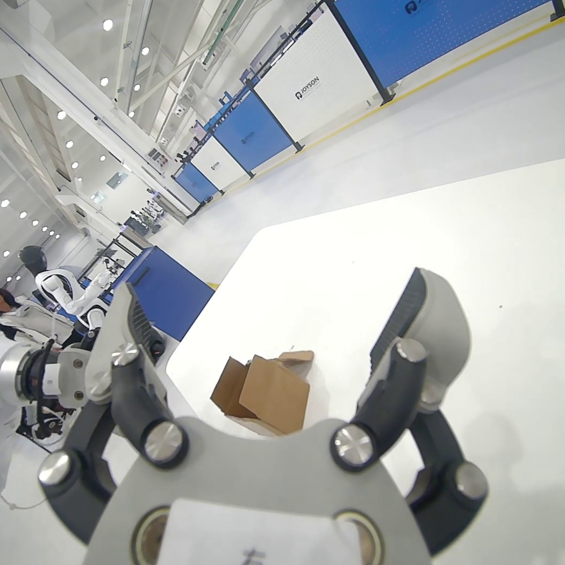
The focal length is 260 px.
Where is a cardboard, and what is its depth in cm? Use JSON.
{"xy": [263, 396], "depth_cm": 35.2}
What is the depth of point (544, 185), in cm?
34.4
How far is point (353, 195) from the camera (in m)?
2.011
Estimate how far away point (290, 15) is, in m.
3.583
